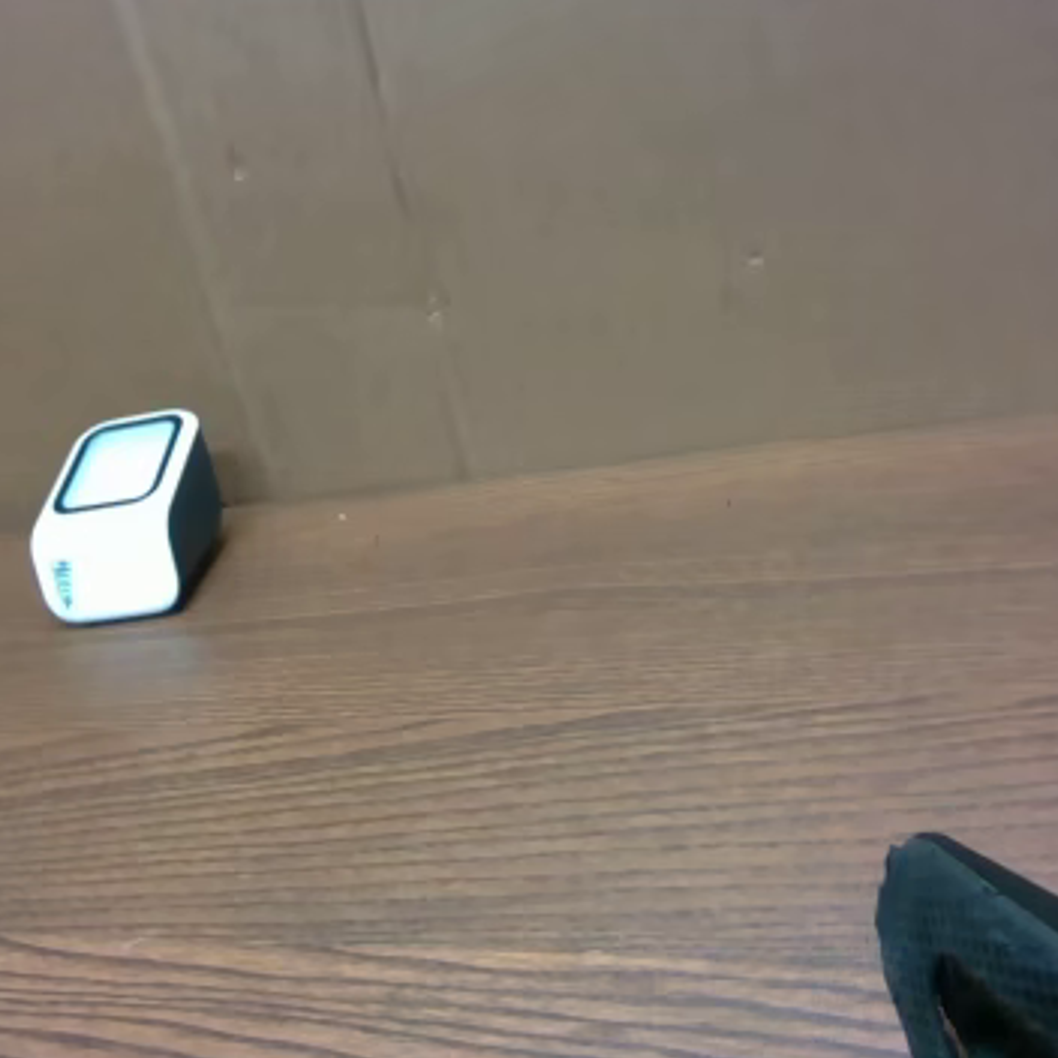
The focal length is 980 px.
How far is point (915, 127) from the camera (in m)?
0.506
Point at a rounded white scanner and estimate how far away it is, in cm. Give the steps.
Position in the image: (130, 515)
Edges: (30, 538), (222, 500)
Apparent size = sqrt((222 - 30)^2 + (538 - 500)^2) = 196 px
Real size: about 12.3 cm
Depth = focal length * real size / apparent size = 980 * 12.3 / 196 = 61.5 cm
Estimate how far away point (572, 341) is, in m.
0.604
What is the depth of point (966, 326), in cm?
54.5
